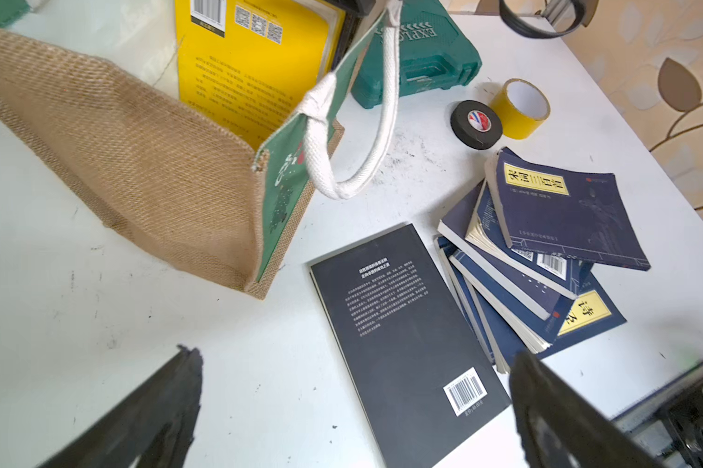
Which direction, left or right, in the image should the black book at column 427, row 382 be carried to place it onto the navy book at column 559, row 208?
Answer: right
Turn the image a quarter turn counterclockwise. Which of the navy book at column 559, row 208 or the black tape roll at column 476, row 125 would then be further left?
Answer: the black tape roll
Cutting a taut straight cable from the camera to each object, which object, the black tape roll at column 476, row 125 or the black book at column 427, row 382, gets the longer cable?
Answer: the black tape roll
Moving from the navy book at column 559, row 208 to the black book at column 427, row 382, does the horizontal pixel coordinate increase?
Answer: no
Sweeping a ruler's edge top-to-bottom across the picture, which object does it meet first, the navy book at column 559, row 208 or the black tape roll at column 476, row 125?
Answer: the black tape roll
In a horizontally flipped, selfie-style version of this photo, is the black tape roll at column 476, row 125 on the right or left?
Answer: left
